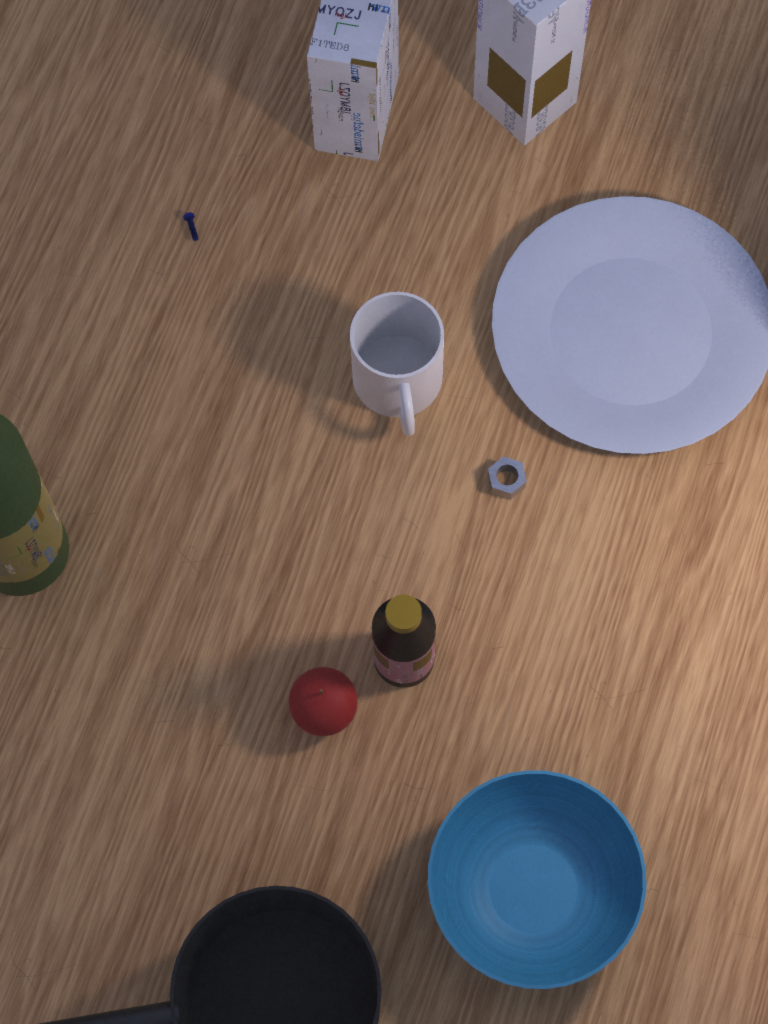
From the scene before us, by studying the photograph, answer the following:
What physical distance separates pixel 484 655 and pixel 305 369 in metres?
0.32

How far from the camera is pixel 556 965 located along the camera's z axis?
176.2cm

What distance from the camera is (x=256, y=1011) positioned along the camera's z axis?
5.810 ft

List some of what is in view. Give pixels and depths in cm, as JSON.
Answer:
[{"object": "box", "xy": [353, 75], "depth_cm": 190.4}, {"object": "bottle", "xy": [403, 641], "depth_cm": 176.1}]

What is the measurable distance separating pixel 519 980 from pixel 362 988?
0.14 m

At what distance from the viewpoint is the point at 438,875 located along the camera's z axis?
5.804 feet

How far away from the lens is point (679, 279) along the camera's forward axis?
1.99 meters

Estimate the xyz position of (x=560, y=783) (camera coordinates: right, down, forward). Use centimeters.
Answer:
(15.0, 23.1, 178.8)

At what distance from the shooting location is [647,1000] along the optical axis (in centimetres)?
177.4

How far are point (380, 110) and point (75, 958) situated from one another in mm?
823

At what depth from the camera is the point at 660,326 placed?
6.489 ft

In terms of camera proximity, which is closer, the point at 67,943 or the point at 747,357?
the point at 67,943

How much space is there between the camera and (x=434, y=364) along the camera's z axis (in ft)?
6.17

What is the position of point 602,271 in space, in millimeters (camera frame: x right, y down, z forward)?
(207, -228, 1998)

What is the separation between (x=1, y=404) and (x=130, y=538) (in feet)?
0.60

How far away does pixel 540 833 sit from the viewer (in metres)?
1.82

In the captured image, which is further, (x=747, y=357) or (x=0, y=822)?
(x=747, y=357)
